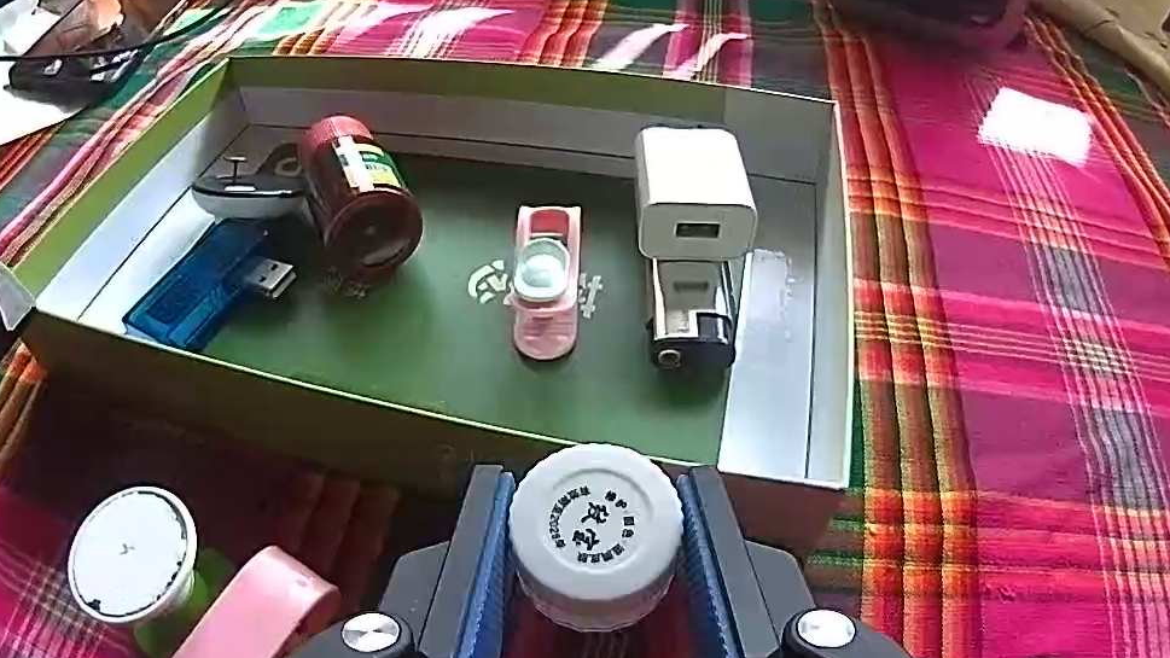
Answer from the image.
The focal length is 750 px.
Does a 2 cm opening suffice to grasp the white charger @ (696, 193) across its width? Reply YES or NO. NO.
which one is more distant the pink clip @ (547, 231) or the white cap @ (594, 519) pink clip
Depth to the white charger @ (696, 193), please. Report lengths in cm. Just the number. 20.4
